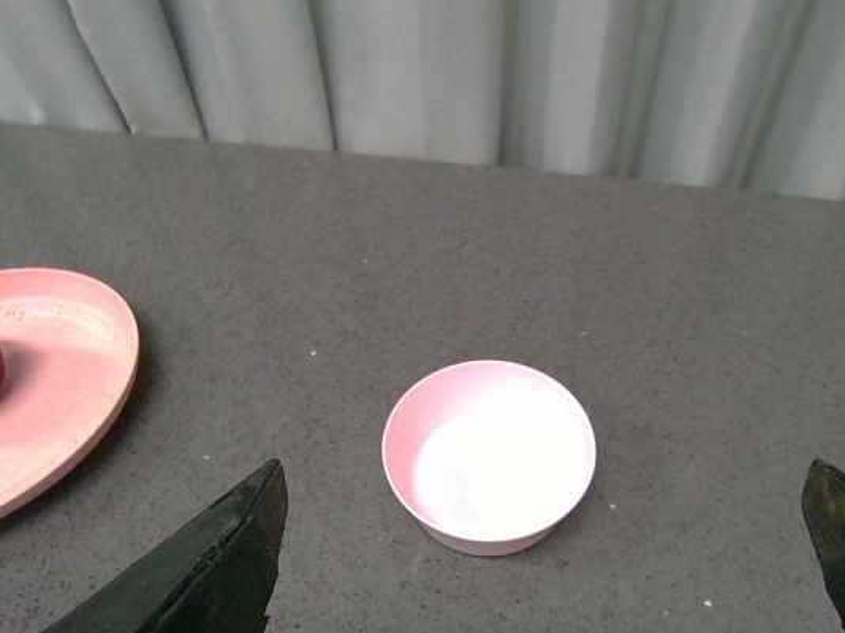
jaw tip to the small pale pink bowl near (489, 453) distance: 30.4 cm
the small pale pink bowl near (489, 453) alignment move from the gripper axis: left by 0.4 cm, down by 19.6 cm
